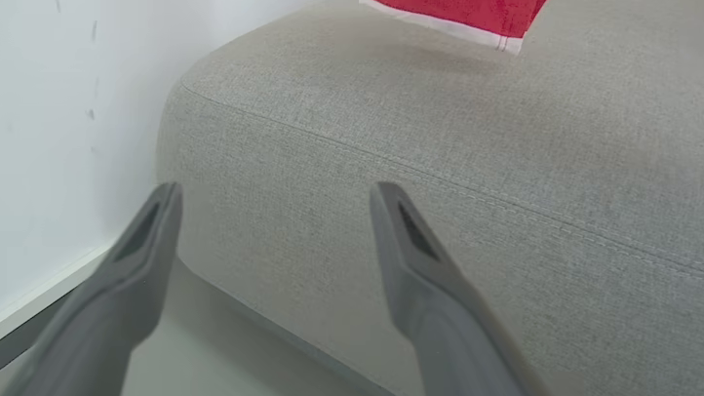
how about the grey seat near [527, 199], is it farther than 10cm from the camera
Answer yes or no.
Yes.
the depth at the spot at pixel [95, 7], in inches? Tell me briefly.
In camera coordinates, the spot at pixel [95, 7] has a depth of 18.8in.
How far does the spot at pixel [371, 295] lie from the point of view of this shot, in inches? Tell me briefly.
Looking through the camera, the spot at pixel [371, 295] is about 15.3in away.
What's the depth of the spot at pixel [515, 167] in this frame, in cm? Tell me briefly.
The estimated depth of the spot at pixel [515, 167] from the camera is 34.6cm.
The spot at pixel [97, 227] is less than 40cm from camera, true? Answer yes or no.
No.
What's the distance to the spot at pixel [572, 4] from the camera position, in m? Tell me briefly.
In this image, the depth of the spot at pixel [572, 4] is roughly 0.579m.
